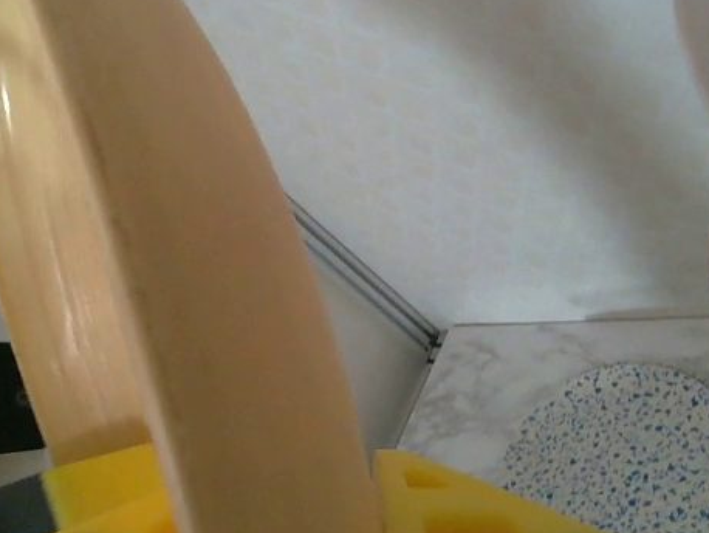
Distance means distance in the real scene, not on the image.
Pixel [36, 282] and pixel [407, 270] sit about 730 millimeters from each other.
The picture puts pixel [562, 354] at a depth of 774 millimeters.
From where the picture was taken, pixel [276, 68] is about 638 millimeters away.
The depth of pixel [624, 268] is 659 millimeters.
Measured from the camera, the farther of pixel [96, 388] and pixel [409, 185] is pixel [409, 185].
